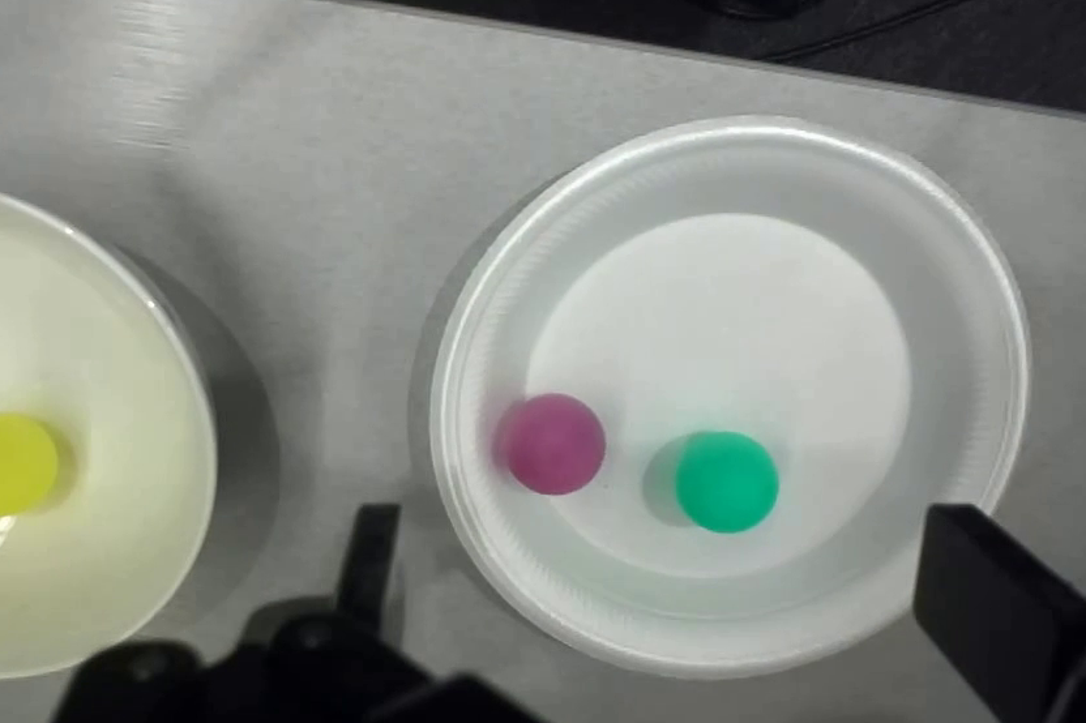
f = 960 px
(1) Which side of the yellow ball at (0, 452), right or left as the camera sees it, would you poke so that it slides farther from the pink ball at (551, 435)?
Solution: Right.
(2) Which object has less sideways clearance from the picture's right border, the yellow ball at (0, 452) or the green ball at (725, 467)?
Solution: The green ball.
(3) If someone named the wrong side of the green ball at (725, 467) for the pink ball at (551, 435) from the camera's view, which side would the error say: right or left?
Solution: Right.
